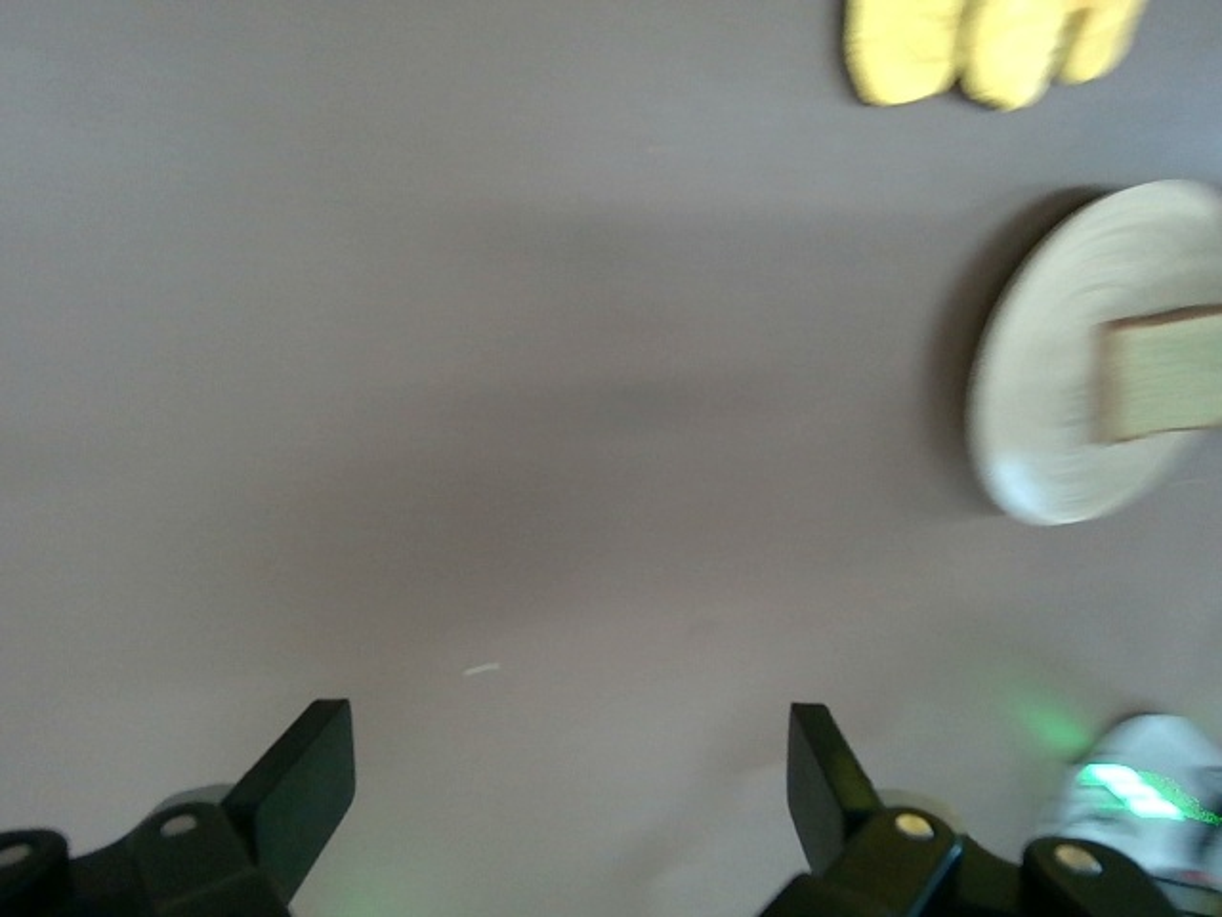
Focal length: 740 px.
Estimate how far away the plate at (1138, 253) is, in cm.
66.6
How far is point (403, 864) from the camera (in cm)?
58.5
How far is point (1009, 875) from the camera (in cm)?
10.1
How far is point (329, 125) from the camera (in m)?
0.396
